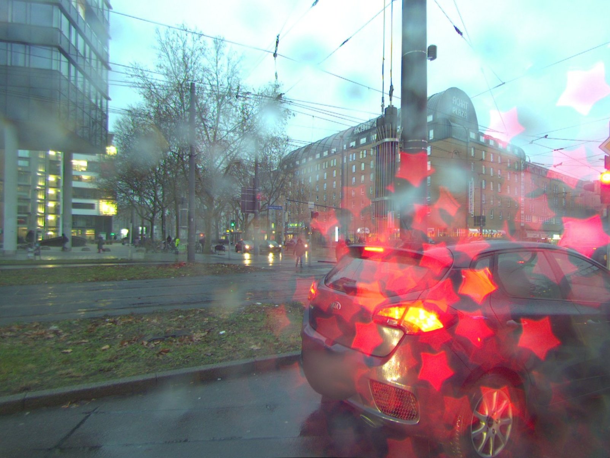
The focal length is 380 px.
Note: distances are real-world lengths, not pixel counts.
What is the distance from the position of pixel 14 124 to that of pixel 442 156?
60.0 meters

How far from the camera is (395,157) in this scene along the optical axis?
6.10m

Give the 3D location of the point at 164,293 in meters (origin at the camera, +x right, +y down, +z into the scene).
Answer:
(-3.81, 1.69, 10.39)

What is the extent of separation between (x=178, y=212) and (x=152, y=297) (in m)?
11.9

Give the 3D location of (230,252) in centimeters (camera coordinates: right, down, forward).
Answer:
(-714, 214, 3655)

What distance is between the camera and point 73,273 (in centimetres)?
1521

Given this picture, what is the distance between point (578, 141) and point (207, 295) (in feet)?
35.8

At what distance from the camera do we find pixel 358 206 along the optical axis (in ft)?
20.3

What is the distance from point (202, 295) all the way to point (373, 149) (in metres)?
6.14

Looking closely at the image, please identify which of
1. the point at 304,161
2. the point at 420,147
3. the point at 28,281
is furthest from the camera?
the point at 304,161

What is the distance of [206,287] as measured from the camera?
441 inches

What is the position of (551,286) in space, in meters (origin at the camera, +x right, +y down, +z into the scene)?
(1.98, 0.44, 2.95)

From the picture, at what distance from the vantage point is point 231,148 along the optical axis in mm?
34820

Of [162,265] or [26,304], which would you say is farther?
[162,265]

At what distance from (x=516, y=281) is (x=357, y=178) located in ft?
11.8

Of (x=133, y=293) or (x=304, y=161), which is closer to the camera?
(x=133, y=293)

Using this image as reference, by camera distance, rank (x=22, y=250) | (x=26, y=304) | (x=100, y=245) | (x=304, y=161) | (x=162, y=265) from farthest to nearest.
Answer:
(x=100, y=245) > (x=22, y=250) > (x=304, y=161) > (x=162, y=265) > (x=26, y=304)

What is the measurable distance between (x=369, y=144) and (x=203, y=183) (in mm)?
30612

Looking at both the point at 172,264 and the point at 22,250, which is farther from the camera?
the point at 22,250

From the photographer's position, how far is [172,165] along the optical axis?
39446mm

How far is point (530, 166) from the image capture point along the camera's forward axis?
10.9 metres

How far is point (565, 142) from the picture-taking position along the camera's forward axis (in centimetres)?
1026

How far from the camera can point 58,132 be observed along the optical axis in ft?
110
